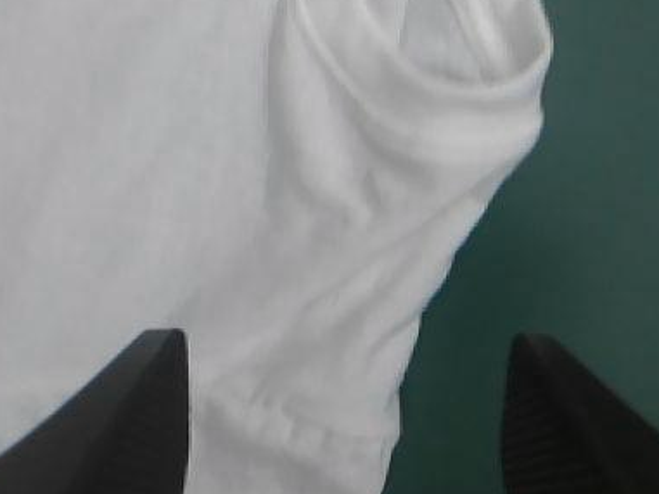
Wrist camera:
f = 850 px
In camera coordinates, the surface at [28, 68] has a depth of 29.5 cm.
The surface at [351, 211] has a depth from the camera of 28.4 cm.
The image puts the surface at [158, 479] at a depth of 10.8 cm.
Along the camera's viewing axis, the surface at [381, 85] is 27.6 cm out.
Between the surface at [260, 380] and the surface at [639, 434], the lens is nearest to the surface at [639, 434].
The scene depth at the surface at [454, 399] is 28.5 cm.
